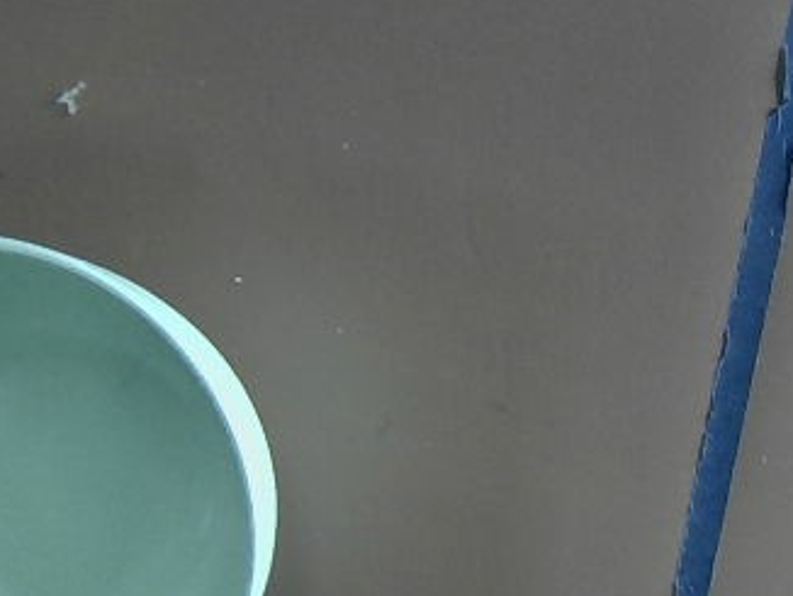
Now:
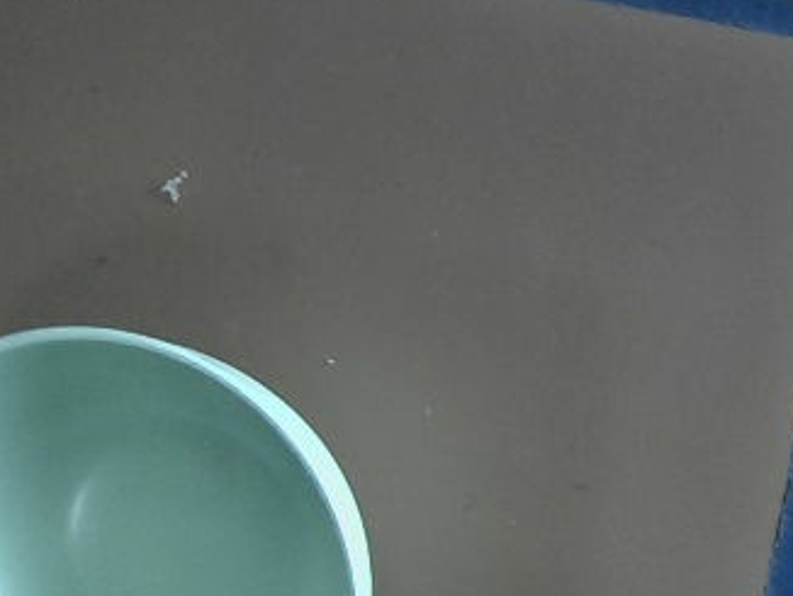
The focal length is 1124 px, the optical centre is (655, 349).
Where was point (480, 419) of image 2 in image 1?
[395, 339]
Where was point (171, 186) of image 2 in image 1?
[68, 97]
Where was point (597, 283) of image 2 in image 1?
[514, 197]
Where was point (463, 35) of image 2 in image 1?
out of view
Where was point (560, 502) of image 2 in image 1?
[479, 424]
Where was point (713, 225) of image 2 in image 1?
[634, 135]
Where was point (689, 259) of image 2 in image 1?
[609, 171]
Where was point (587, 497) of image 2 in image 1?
[506, 418]
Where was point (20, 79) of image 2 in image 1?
out of view
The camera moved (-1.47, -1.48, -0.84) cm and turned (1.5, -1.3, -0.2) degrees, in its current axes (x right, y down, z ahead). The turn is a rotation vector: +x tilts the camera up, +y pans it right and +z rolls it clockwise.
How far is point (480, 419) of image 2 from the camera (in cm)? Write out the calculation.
Match in image 1: (395, 339)
Lens distortion: small
Without the rotation = (395, 339) rotated by (-1.5, 1.3, 0.2) degrees = (422, 368)
Disparity in x = 422 - 480 = -58 px
Pixels from centre = 422 - 655 = -233 px
Depth = (focal length · move right - pixels from centre · move ahead) / disparity = (1124 · (-1.47) - (-233) · (-0.84)) / (-58) = (-1652.28 - 195.72) / (-58) = -1848 / (-58) = 31.9 cm
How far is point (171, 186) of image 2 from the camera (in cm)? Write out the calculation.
Match in image 1: (68, 97)
Lens distortion: small
Without the rotation = (68, 97) rotated by (-1.5, 1.3, 0.2) degrees = (104, 128)
Disparity in x = 104 - 171 = -67 px
Pixels from centre = 104 - 655 = -551 px
Depth = (focal length · move right - pixels from centre · move ahead) / disparity = (1124 · (-1.47) - (-551) · (-0.84)) / (-67) = (-1652.28 - 462.84) / (-67) = -2115.12 / (-67) = 31.6 cm
